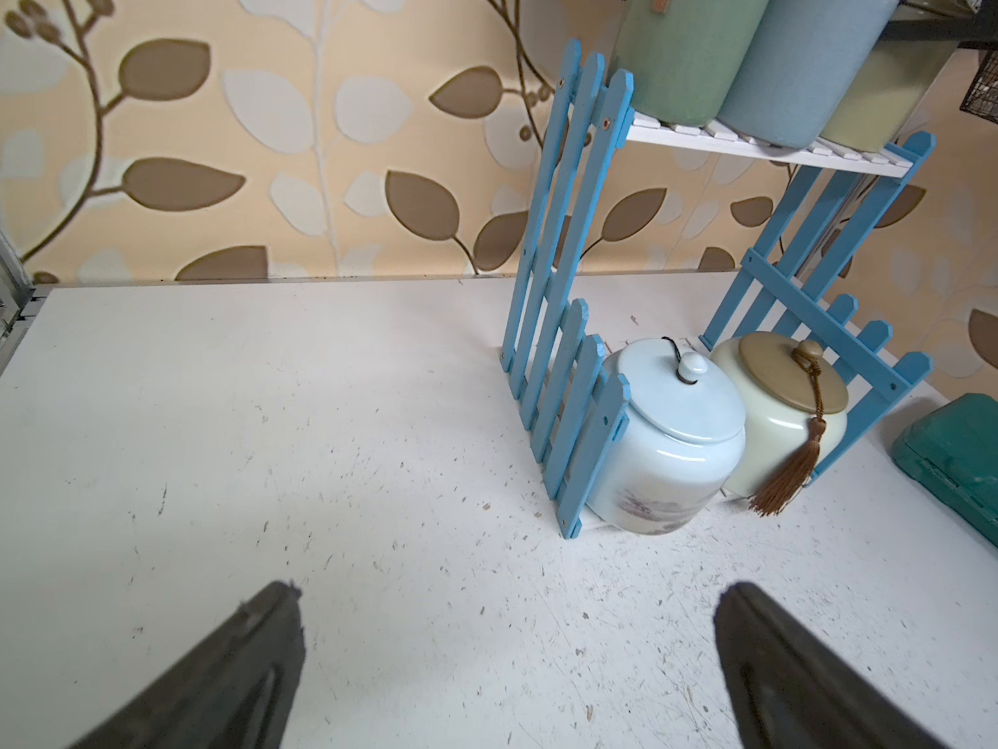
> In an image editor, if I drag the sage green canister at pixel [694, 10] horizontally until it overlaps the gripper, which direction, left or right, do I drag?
left
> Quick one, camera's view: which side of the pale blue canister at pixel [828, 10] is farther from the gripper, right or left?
right
